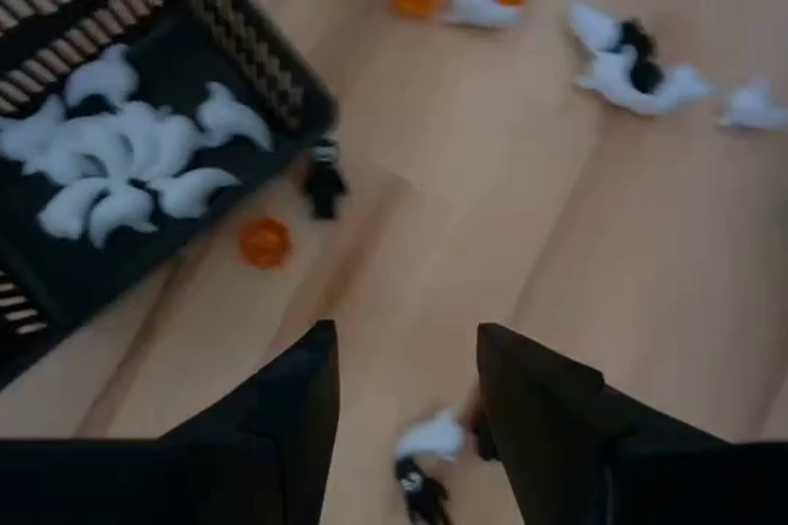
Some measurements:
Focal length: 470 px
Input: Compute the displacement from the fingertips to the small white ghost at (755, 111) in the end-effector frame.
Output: 17.4 centimeters right, 4.9 centimeters up, 14.5 centimeters forward
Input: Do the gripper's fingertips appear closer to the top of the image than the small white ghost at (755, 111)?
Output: no
